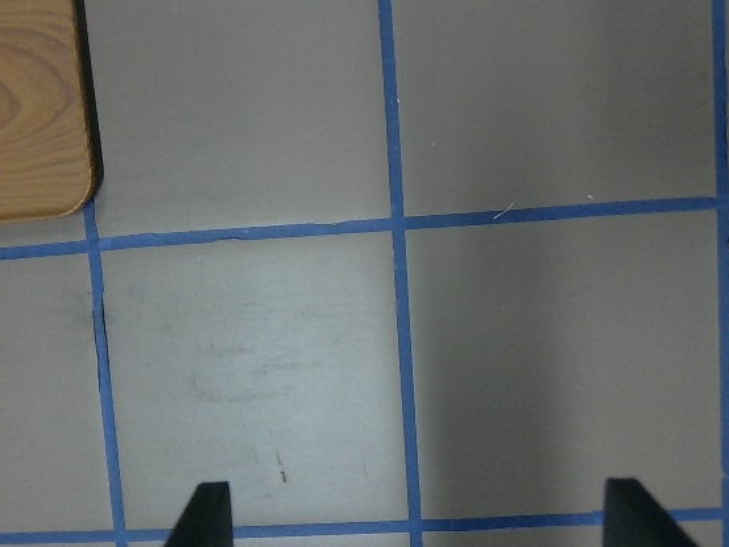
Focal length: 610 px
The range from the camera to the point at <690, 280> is forty-five centimetres.
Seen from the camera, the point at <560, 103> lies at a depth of forty-five centimetres.
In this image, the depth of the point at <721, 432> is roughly forty-six centimetres.
